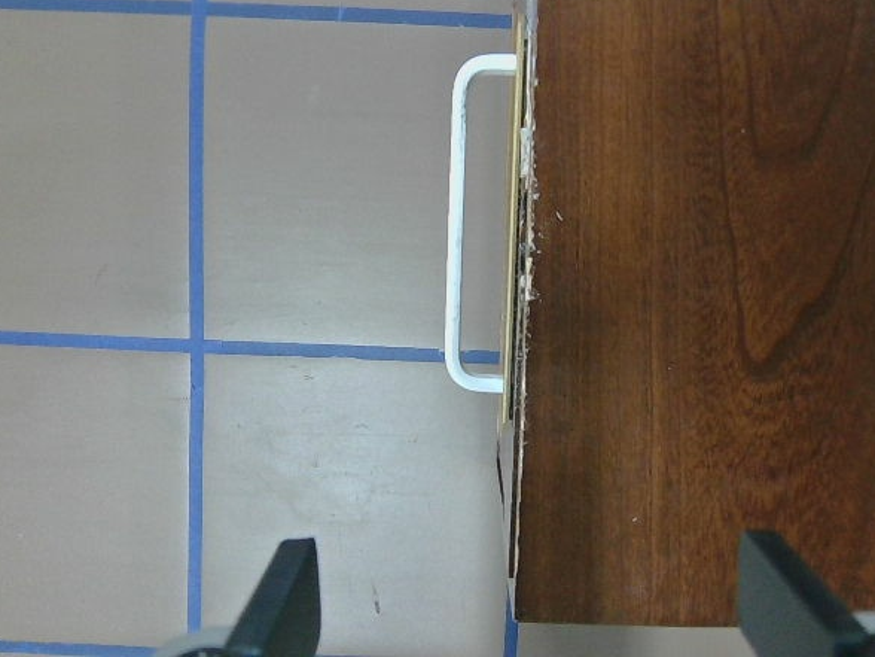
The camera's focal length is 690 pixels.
Sideways move to line up with the handle at column 490, row 64, please.
left 0.4 cm
How much more forward travel do the fingers need to be level with the handle at column 490, row 64?
19.4 cm
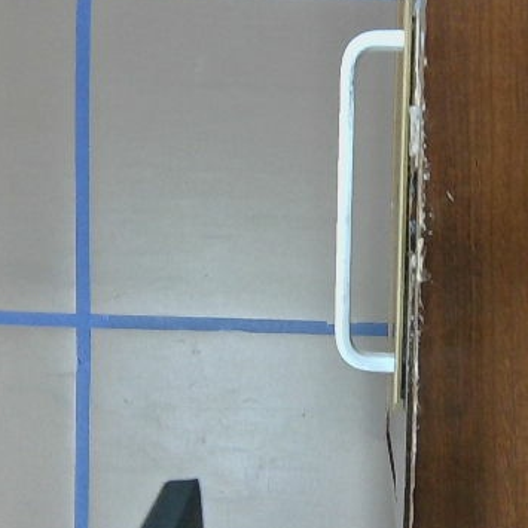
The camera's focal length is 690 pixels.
How much more forward travel do the fingers need to be level with the handle at column 390, row 40?
19.1 cm
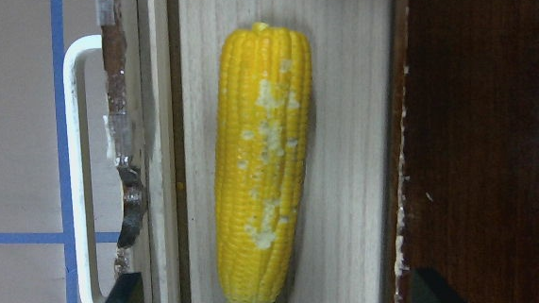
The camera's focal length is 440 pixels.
How much more forward travel do the fingers need to be level with the handle at column 87, row 45?
8.7 cm
